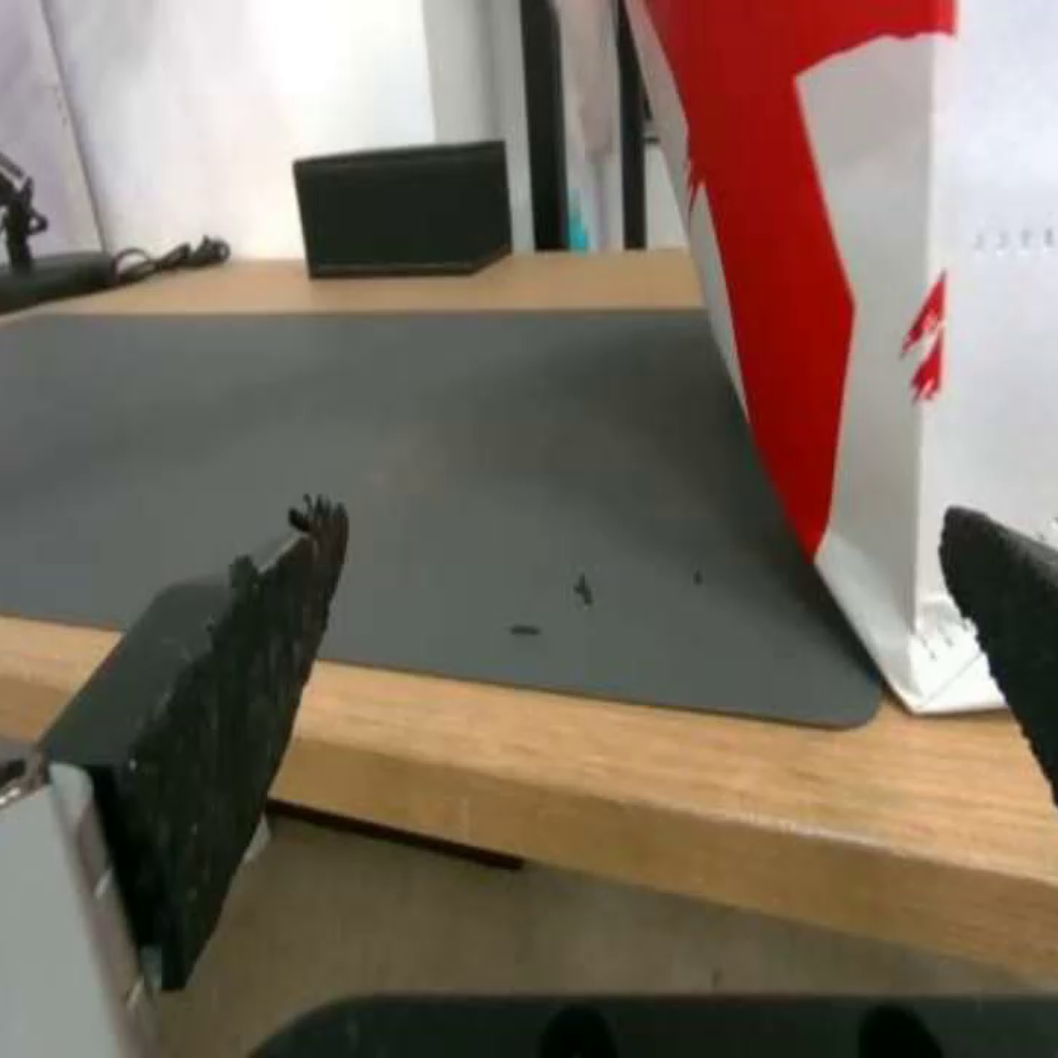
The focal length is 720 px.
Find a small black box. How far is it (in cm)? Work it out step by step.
Position in the image: (420, 210)
Edge pixels: (302, 221), (509, 204)
Size in pixels = √((509 - 302)² + (221 - 204)²) = 208 px
Physical size ≈ 22.8 cm
Distance from the camera = focal length · physical size / size in pixels = 720 · 22.8 / 208 = 78.9 cm
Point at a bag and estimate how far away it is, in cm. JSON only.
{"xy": [989, 225], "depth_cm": 19.6}
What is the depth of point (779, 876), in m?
0.203
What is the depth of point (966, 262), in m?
0.199
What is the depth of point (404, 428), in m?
0.433
